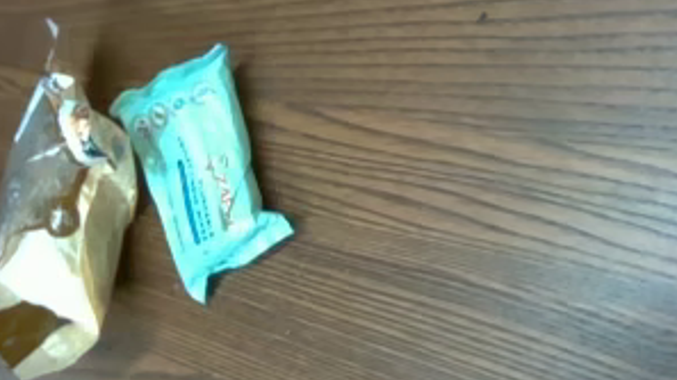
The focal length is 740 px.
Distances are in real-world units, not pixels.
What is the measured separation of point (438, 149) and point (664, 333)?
135 millimetres

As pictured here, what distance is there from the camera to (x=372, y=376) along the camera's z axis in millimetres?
380

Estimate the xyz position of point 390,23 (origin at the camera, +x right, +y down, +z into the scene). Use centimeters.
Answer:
(2.8, -8.7, 39.1)

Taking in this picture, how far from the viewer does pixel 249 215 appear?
15.63 inches

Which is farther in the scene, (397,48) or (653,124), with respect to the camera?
(397,48)

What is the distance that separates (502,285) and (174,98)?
206 millimetres

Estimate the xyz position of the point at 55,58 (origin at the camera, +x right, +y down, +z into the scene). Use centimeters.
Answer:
(-18.3, -8.5, 48.0)

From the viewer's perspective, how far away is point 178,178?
41.8 cm

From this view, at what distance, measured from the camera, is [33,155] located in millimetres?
409

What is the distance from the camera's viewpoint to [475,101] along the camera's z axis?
36.4 cm

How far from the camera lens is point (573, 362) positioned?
0.331m

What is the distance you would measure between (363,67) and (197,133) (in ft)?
0.322

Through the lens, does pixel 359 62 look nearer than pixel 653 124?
No

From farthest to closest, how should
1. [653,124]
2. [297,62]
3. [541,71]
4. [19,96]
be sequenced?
[19,96] > [297,62] > [541,71] > [653,124]

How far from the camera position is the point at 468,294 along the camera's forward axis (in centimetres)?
35.8

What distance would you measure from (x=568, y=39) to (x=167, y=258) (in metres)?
0.264

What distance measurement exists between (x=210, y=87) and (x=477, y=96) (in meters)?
0.143

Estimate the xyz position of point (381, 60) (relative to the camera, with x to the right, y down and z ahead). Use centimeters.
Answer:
(2.3, -6.8, 39.2)

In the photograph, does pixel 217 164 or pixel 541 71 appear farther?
pixel 217 164

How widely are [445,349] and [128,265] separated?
218mm

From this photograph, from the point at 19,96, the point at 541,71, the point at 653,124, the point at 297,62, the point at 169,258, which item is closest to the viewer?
the point at 653,124

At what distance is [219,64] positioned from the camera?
1.325ft

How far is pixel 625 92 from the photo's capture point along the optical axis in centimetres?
33.0
